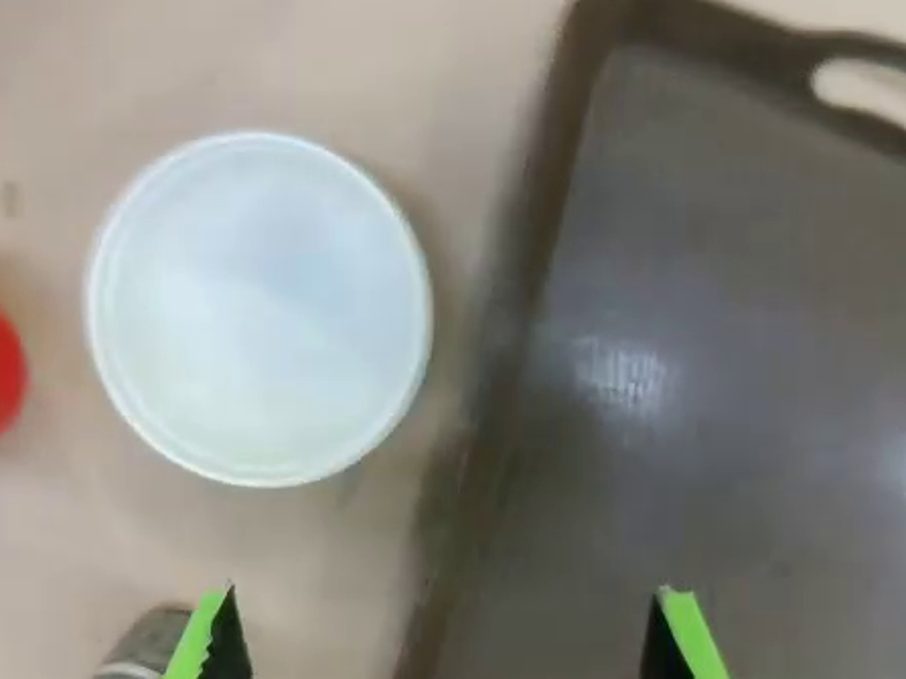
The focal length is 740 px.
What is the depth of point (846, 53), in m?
0.225
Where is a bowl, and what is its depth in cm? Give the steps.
Position in the image: (260, 307)
Edge pixels: (258, 132), (258, 487)
Span in pixels = 487 - 132 = 355 px
True span ~ 12.8 cm
Depth = focal length * true span / span in pixels = 740 * 12.8 / 355 = 26.7 cm
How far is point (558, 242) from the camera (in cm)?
26.3
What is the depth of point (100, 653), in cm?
30.2
